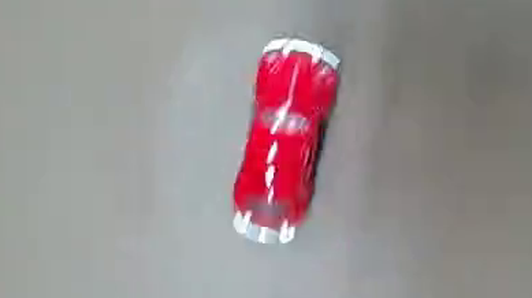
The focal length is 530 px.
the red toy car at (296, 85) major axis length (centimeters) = 12.4
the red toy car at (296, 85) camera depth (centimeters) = 29.8
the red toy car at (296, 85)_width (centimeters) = 4.1
